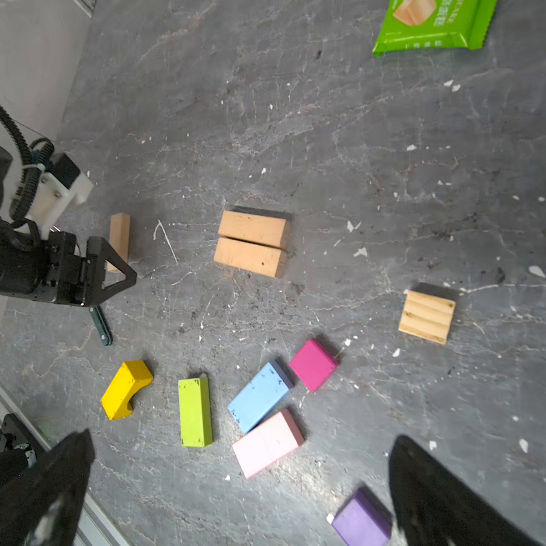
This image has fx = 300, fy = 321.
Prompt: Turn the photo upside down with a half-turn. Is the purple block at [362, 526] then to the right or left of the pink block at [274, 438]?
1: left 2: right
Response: 1

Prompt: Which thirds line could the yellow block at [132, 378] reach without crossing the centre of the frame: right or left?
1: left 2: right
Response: 1

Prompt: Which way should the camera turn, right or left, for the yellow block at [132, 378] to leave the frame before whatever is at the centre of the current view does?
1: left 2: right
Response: 2

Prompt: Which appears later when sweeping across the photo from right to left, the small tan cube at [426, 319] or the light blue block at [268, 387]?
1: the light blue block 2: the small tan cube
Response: 1

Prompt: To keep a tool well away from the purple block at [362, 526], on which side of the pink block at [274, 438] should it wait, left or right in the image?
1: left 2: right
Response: 1

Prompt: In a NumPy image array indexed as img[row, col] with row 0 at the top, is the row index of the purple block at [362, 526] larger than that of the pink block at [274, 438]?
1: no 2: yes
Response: 2

